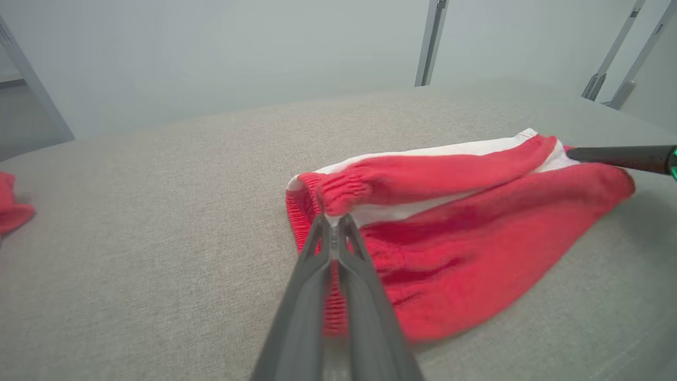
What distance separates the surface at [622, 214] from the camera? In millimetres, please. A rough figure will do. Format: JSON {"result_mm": 236}
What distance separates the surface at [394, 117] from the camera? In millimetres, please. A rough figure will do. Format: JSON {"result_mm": 360}
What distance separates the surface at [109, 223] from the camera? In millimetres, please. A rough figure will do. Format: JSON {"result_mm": 210}
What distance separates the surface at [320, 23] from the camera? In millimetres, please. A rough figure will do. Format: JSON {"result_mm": 628}
